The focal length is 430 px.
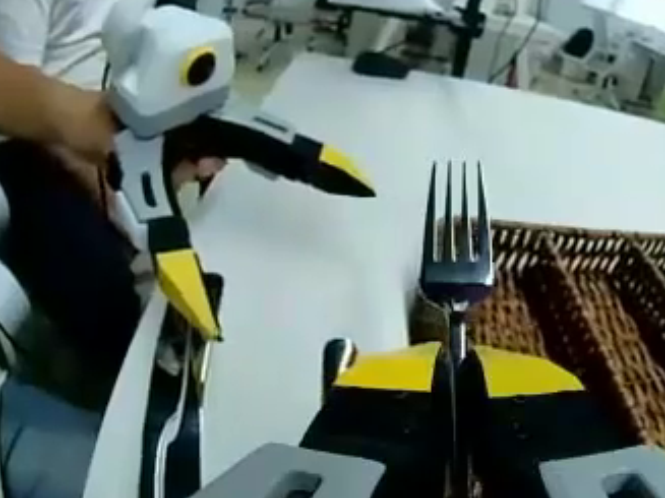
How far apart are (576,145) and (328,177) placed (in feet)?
1.483

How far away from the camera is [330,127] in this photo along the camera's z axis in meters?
0.503

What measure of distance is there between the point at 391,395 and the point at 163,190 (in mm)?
191

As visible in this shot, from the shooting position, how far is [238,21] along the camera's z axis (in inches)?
121.13

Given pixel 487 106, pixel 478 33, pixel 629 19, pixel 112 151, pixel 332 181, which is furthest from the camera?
pixel 629 19

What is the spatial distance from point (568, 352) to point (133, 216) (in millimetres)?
276

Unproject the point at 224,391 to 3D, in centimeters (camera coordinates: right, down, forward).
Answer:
(-6.3, 8.0, 22.7)

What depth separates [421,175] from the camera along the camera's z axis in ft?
1.423

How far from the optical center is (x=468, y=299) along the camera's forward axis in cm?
12.3

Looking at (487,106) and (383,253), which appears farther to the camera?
(487,106)

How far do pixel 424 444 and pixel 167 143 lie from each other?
24.1 centimetres

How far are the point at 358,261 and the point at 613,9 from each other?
14.035ft

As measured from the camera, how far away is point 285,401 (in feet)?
0.746

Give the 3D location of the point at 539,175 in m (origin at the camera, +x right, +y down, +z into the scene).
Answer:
(0.242, -0.083, 0.457)

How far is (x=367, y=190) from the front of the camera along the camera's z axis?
0.305m

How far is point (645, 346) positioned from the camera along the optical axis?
24.6cm

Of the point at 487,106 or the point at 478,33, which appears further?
the point at 478,33

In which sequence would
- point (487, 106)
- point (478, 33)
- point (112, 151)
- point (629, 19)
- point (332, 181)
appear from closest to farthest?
1. point (112, 151)
2. point (332, 181)
3. point (487, 106)
4. point (478, 33)
5. point (629, 19)

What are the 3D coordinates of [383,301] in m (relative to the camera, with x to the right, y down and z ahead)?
(0.034, 0.036, 0.292)

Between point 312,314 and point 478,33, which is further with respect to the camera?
point 478,33

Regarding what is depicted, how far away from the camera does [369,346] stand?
0.261 m

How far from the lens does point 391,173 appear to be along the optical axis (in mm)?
430

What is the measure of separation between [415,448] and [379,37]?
2.508 meters
